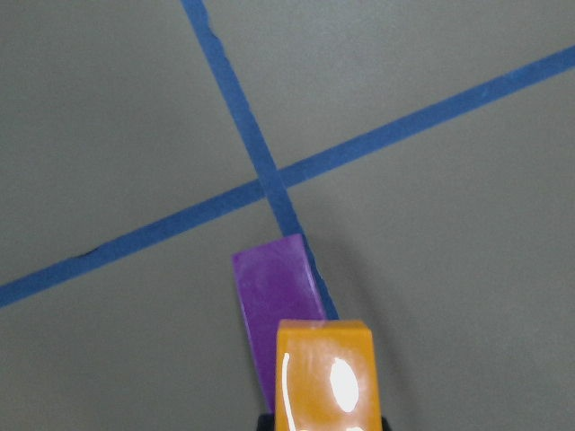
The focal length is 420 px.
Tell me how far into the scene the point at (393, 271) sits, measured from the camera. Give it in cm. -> approx. 19.2 cm
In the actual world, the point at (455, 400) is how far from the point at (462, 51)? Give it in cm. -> approx. 16.3 cm
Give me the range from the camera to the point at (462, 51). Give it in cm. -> approx. 19.9 cm
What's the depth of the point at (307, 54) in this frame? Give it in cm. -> approx. 20.3 cm
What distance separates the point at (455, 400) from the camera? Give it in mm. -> approx. 187 mm
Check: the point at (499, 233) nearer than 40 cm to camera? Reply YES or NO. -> YES
